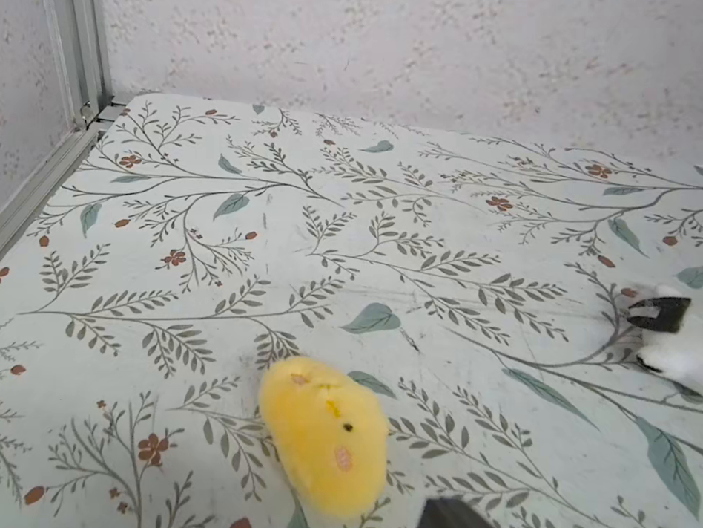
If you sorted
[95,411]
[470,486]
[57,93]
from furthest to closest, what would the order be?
[57,93]
[470,486]
[95,411]

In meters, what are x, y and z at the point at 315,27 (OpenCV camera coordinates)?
(-0.033, -0.187, 0.423)

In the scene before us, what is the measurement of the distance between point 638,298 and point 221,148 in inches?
10.74

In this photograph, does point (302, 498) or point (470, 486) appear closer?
point (302, 498)

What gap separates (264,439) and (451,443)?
0.082 m

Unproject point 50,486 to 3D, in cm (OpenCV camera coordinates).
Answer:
(-12.1, 8.6, 18.1)

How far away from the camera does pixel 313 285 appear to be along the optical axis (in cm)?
28.9

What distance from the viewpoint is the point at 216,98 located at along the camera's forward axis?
0.460m

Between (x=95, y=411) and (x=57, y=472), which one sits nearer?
(x=57, y=472)

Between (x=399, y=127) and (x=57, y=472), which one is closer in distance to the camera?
(x=57, y=472)

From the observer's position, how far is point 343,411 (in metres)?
0.207

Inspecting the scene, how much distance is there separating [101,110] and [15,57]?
108mm

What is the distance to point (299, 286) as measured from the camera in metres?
0.286

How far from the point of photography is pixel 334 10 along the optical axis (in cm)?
41.4

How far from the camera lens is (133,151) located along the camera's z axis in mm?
351

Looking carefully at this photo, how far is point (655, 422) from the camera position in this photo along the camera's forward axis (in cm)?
27.3

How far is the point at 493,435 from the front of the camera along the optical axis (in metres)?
0.248

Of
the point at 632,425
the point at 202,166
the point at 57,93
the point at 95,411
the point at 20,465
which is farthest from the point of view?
the point at 57,93

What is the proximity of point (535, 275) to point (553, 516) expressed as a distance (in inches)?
5.31

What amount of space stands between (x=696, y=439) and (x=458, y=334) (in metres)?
0.100

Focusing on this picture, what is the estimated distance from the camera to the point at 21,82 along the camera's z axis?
1.149 feet

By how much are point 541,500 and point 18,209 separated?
0.350 m

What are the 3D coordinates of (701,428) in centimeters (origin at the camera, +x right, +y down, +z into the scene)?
(14.6, 6.7, 27.6)
